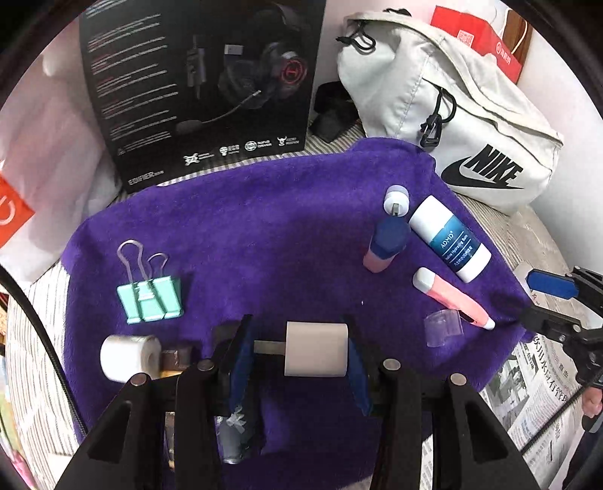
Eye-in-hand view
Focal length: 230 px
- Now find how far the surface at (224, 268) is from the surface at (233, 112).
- 14 cm
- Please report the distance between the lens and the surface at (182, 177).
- 21 cm
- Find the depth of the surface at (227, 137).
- 20 cm
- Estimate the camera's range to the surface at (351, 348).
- 9 cm
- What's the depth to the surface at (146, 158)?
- 17 cm
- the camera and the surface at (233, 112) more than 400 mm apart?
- no
